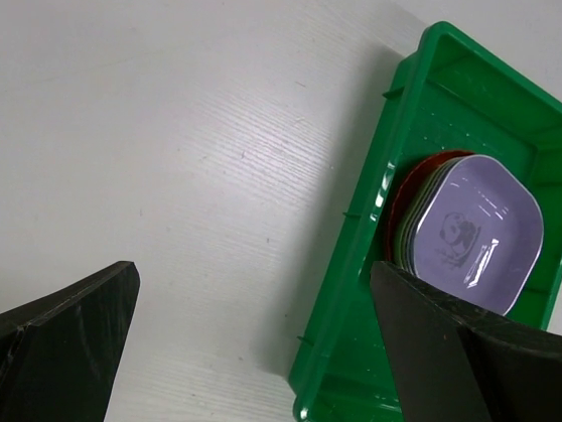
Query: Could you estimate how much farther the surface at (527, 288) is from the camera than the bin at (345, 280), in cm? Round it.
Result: approx. 10 cm
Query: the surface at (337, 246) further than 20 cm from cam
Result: yep
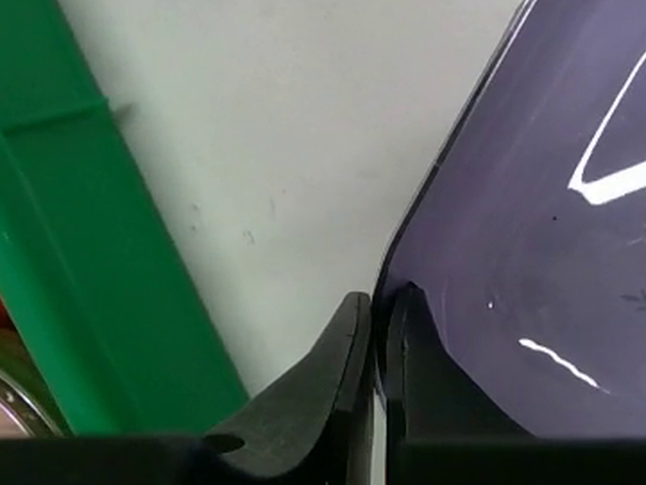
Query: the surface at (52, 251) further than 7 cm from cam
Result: yep
